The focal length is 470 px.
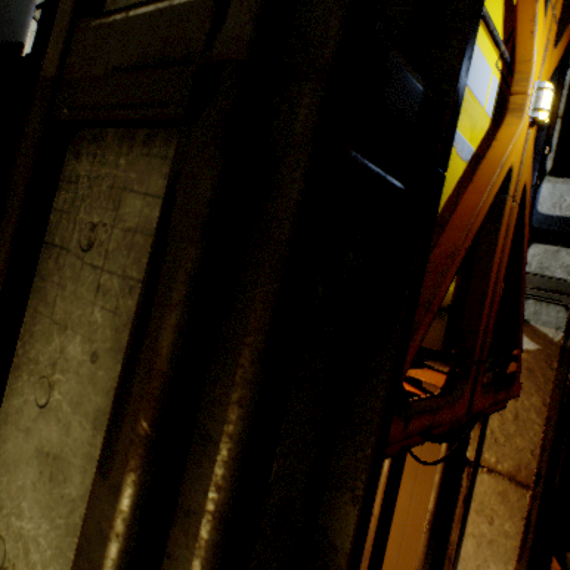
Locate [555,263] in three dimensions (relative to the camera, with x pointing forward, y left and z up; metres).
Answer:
(4.01, -2.18, 0.21)

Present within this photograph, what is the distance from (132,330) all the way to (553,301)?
4.07m

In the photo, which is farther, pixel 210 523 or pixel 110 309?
pixel 110 309

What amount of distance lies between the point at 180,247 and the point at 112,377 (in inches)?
10.9

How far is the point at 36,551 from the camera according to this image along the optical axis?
0.80 meters

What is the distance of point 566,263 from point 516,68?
83.8 inches

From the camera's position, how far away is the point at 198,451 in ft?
2.08

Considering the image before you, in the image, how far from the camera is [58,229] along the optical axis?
34.9 inches

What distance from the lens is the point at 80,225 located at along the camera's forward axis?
2.76ft

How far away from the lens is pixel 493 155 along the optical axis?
7.35ft

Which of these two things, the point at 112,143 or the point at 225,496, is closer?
the point at 225,496

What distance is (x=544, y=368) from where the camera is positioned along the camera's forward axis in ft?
13.2

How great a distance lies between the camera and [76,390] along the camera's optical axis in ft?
2.59

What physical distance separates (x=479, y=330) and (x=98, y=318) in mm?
2059

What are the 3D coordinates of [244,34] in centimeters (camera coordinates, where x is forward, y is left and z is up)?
(56, 5, 32)

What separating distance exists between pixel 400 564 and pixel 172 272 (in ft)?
15.5

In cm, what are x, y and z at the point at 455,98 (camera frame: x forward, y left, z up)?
(88, -32, 36)

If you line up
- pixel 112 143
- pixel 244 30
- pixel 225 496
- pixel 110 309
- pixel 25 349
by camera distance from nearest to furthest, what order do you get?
pixel 244 30, pixel 225 496, pixel 110 309, pixel 112 143, pixel 25 349

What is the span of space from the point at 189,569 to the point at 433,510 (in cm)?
408

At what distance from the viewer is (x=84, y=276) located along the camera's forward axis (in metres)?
0.81

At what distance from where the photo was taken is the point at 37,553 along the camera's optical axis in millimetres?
801

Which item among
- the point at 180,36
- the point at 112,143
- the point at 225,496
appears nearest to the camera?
the point at 225,496

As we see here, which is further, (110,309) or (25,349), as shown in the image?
(25,349)
